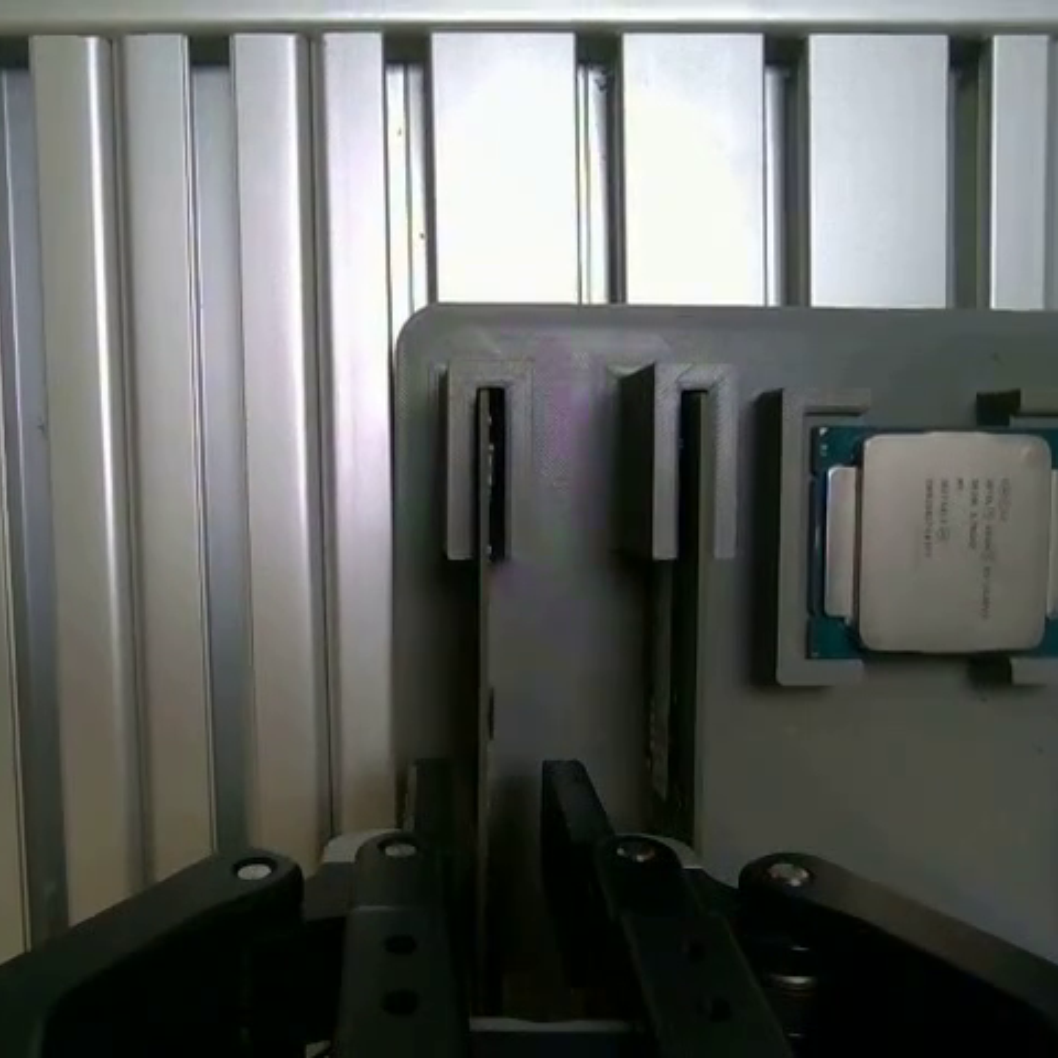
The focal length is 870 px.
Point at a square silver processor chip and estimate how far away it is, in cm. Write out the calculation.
Pixel: (948, 543)
Opposite edges: (953, 430), (953, 653)
Span in the image = 653 − 430 = 223 px
Physical span ≈ 4.3 cm
Distance = focal length × physical span ÷ span in the image = 870 × 4.3 ÷ 223 = 16.8 cm
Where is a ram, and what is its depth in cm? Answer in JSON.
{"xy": [486, 552], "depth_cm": 15.1}
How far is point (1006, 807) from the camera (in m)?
0.181
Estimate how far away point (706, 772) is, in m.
0.178
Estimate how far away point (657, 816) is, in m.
0.175
